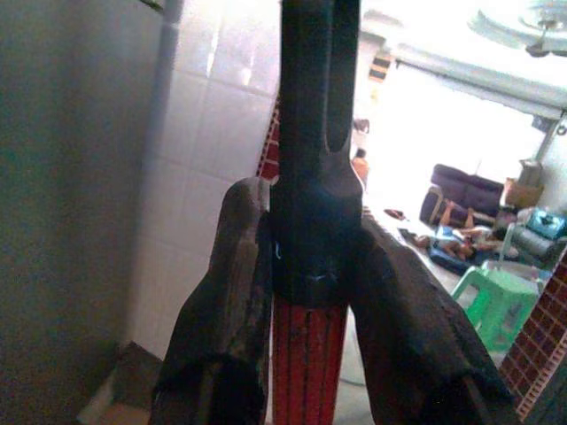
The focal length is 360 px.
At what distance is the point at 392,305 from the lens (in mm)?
66

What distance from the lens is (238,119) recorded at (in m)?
0.95

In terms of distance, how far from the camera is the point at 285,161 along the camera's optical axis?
0.08 metres

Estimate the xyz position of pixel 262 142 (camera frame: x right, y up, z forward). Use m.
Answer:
(-0.062, 0.180, 0.949)

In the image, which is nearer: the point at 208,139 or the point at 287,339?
the point at 287,339

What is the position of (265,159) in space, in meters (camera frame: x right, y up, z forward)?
(-0.056, 0.135, 0.957)

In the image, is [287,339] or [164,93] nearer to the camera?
[287,339]

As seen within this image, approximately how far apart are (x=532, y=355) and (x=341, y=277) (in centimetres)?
129.8

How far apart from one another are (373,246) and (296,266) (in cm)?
1.8

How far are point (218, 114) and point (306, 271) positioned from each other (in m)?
0.93

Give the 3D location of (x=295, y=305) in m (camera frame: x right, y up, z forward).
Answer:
(0.002, -0.023, 0.090)

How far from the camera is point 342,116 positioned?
0.08 meters

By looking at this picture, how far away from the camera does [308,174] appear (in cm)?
8.1

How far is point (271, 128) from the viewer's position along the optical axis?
0.94 metres

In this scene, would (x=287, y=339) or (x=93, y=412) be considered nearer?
(x=287, y=339)

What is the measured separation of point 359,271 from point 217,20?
958 millimetres

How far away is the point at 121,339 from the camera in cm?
109.9

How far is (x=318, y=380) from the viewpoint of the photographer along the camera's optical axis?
0.10m

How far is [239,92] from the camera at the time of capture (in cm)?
93.0

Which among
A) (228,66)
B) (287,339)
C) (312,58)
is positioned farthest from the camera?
(228,66)

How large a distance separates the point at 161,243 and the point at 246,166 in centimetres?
35.1

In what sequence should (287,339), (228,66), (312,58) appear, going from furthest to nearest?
(228,66), (287,339), (312,58)
